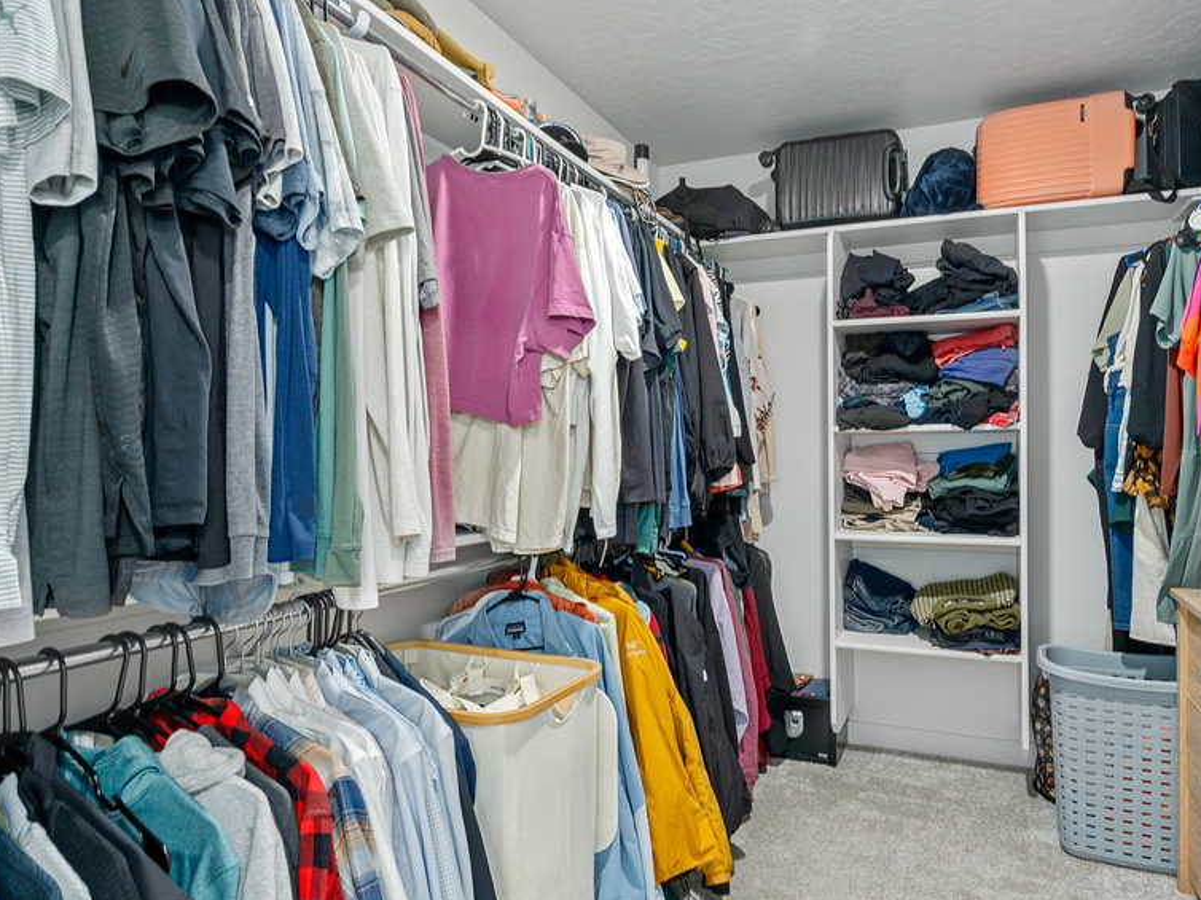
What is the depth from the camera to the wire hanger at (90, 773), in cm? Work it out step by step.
Opposite edges: (122, 637), (168, 872)
Real size parallel to the image plane: about 29.4 cm
Apparent size = sqrt((168 - 122)^2 + (872 - 637)^2) = 239 px
Focal length: about 750 px
Distance = focal length * real size / apparent size = 750 * 29.4 / 239 = 92.3 cm
